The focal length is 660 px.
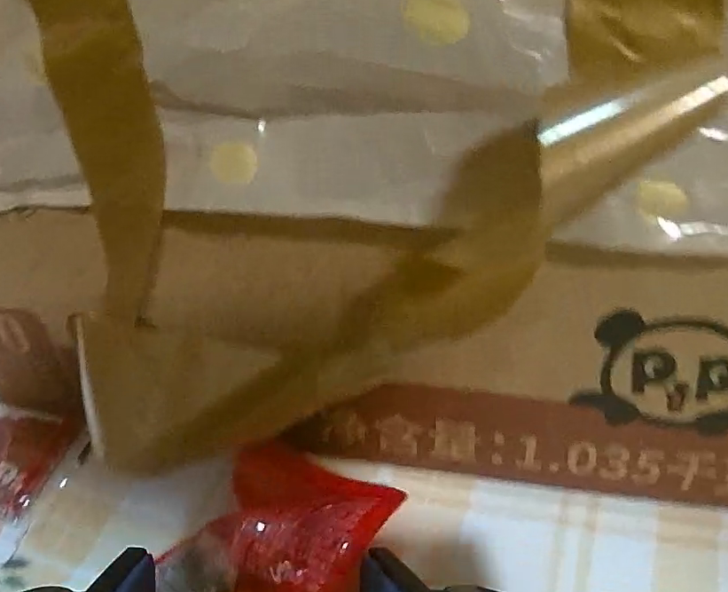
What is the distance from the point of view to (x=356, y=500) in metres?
0.16

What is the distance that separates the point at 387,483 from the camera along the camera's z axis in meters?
0.18

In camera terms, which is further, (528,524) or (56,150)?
(528,524)

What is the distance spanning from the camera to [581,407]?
0.505 feet

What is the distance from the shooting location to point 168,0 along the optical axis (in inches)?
4.56

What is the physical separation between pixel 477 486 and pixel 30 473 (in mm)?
147

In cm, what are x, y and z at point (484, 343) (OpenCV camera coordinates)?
(2.8, 1.0, 15.0)

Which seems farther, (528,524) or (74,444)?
(74,444)

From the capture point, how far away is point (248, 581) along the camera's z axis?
0.452ft

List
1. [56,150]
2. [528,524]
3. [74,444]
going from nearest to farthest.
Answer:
[56,150], [528,524], [74,444]

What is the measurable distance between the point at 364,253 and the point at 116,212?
0.06 metres

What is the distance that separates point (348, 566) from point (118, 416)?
0.204ft

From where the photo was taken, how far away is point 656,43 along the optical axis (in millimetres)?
100

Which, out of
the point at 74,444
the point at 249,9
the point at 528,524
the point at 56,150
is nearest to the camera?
the point at 249,9

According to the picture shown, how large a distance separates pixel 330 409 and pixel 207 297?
4.9 cm

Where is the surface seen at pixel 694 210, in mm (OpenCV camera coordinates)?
(62, -18, 111)

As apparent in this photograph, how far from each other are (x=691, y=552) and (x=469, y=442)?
7.1cm

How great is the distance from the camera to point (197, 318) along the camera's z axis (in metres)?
0.15

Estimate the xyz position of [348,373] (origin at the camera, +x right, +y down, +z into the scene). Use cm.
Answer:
(-0.3, 1.7, 14.3)

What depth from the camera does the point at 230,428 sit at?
116mm

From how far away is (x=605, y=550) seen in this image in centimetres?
15.9

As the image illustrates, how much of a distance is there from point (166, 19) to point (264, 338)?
7.5cm

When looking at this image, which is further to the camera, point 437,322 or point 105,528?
point 105,528
